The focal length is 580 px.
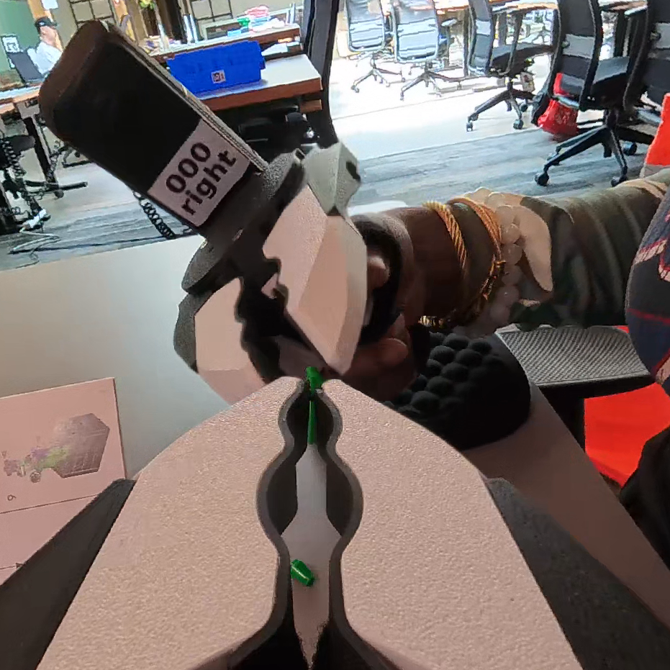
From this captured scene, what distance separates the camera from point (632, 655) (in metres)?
0.063

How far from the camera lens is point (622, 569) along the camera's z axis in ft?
0.699

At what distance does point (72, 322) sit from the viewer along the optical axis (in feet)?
1.736

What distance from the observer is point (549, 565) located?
0.250 feet

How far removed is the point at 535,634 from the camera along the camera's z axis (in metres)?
0.066

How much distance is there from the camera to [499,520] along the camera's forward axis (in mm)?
84

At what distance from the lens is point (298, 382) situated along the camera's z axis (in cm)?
12.2

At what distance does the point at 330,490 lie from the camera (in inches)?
3.96
